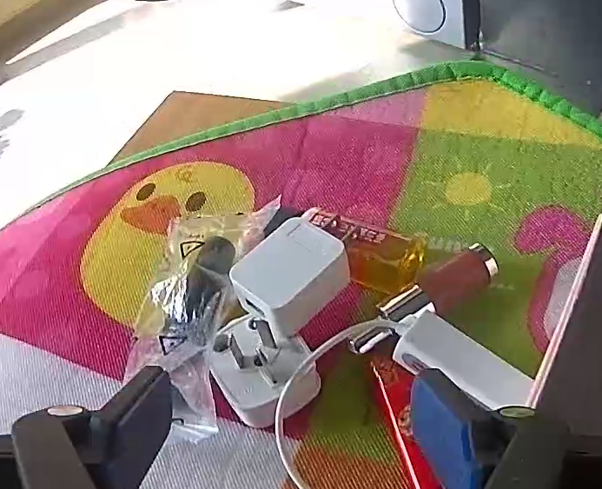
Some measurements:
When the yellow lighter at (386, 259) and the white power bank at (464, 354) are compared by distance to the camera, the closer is the white power bank.
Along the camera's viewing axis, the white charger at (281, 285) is 26.5 centimetres out.
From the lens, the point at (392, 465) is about 24.7 centimetres away.
